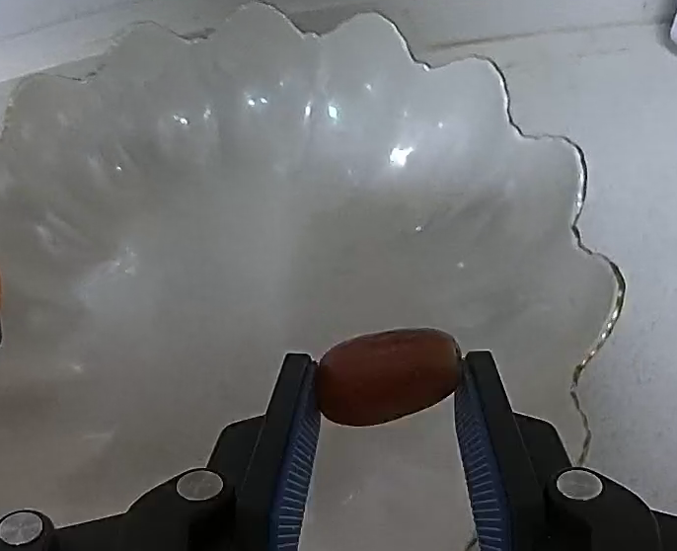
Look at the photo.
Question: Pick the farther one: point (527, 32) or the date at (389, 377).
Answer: point (527, 32)

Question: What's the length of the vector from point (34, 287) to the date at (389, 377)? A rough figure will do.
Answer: about 21 centimetres

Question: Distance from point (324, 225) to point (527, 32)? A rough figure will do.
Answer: about 22 centimetres

